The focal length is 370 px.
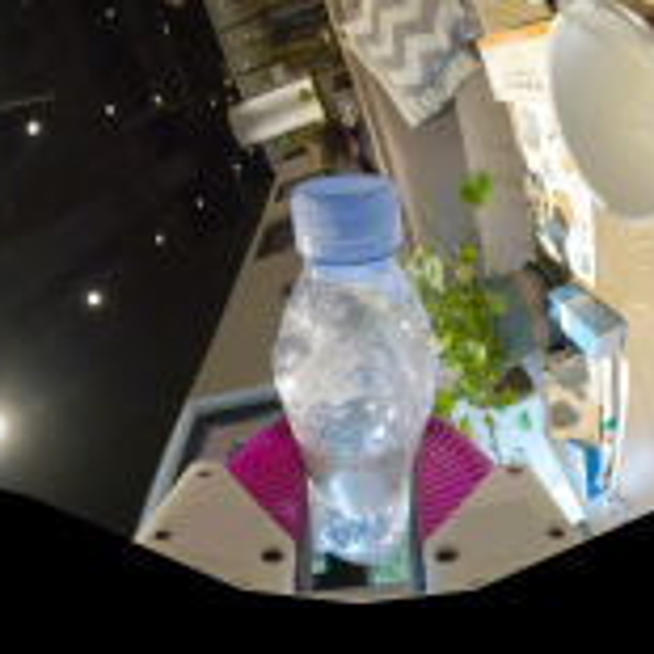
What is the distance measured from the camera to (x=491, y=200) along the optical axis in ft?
3.754

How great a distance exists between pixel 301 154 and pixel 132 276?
14.619ft

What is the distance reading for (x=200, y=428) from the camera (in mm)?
2179

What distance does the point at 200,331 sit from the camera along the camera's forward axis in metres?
3.023

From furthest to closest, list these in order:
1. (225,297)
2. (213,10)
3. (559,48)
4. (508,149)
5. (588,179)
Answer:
(213,10) → (225,297) → (508,149) → (588,179) → (559,48)

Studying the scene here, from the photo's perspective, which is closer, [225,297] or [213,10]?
[225,297]

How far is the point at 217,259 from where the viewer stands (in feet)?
13.850

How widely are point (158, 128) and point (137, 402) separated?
355.3 centimetres

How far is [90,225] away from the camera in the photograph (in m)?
2.507

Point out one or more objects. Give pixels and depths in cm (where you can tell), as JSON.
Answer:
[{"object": "clear plastic water bottle", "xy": [348, 369]}, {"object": "small green plant", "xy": [470, 327], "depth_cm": 44.0}, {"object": "large white mug", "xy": [651, 103], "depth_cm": 9.0}, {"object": "patterned cushion", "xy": [407, 18], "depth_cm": 76.1}]

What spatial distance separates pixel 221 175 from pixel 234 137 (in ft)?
2.042

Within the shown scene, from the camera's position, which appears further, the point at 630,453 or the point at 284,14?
the point at 284,14

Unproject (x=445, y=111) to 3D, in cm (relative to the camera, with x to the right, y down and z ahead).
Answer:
(42.4, -77.4, 112.6)

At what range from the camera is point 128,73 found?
295.3 cm

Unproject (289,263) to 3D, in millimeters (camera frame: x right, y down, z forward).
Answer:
(-369, -597, 3487)

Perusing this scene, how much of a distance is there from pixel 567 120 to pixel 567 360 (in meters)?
0.408

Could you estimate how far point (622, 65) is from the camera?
0.084 metres

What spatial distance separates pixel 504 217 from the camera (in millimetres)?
1105
